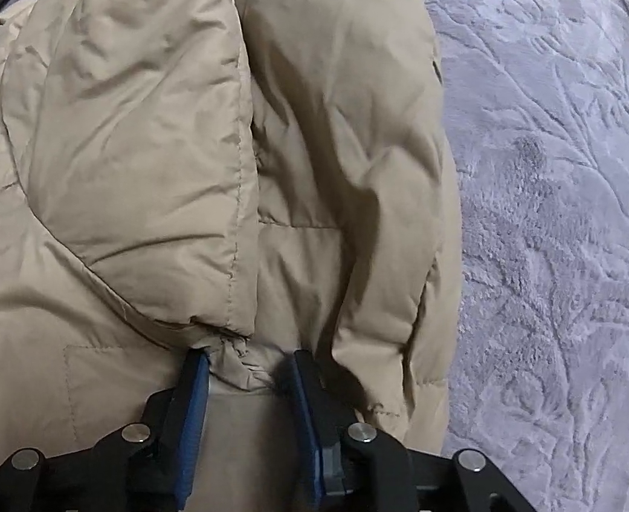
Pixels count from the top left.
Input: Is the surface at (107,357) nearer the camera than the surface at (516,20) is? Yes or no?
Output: yes
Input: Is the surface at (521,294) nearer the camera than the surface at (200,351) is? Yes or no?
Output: no
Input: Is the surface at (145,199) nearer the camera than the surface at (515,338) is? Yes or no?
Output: yes
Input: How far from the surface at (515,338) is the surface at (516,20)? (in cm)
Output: approx. 17.0 cm
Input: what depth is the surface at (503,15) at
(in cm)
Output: approx. 16.0 cm
